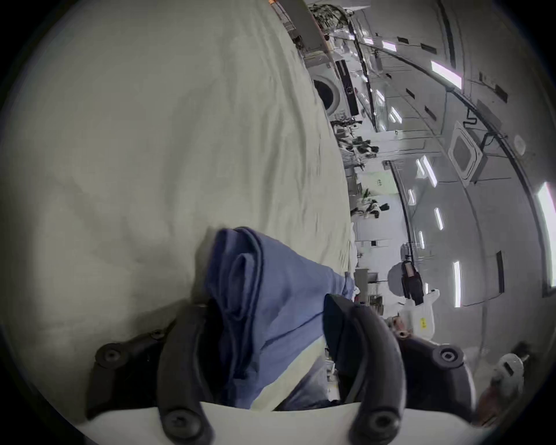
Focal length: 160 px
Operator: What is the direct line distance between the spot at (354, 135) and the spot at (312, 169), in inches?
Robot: Estimated: 275.1 in.
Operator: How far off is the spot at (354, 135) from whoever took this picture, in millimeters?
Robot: Maybe 5638 mm.
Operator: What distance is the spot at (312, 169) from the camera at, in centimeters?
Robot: Roughly 35.1 cm from the viewpoint.
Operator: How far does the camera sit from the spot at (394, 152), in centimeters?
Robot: About 549.1 cm from the camera.
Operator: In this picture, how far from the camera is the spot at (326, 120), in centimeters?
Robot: 71.9 cm from the camera.
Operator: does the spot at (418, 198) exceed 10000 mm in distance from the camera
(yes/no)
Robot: no
